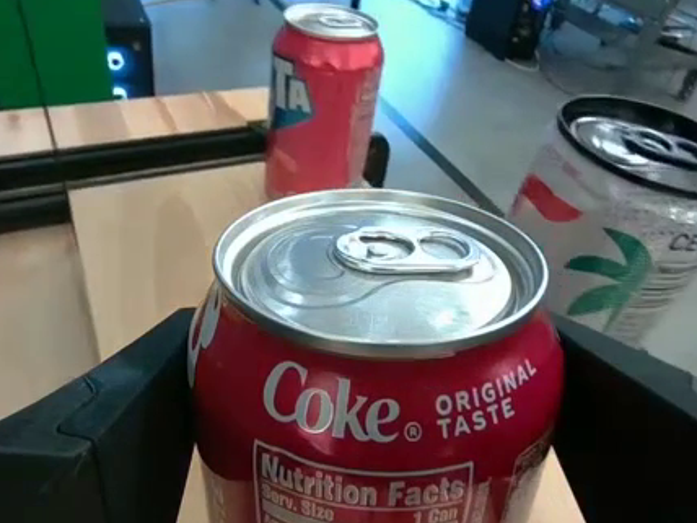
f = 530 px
Q: Estimate depth: the spot at pixel (x=497, y=261).
A: 8.7 cm.
Q: From this vantage point, how far off is the spot at pixel (x=427, y=271)?
A: 8.3 cm.
Q: Which one's nearer, the spot at pixel (x=98, y=321) or the spot at pixel (x=246, y=253)?
A: The spot at pixel (x=246, y=253).
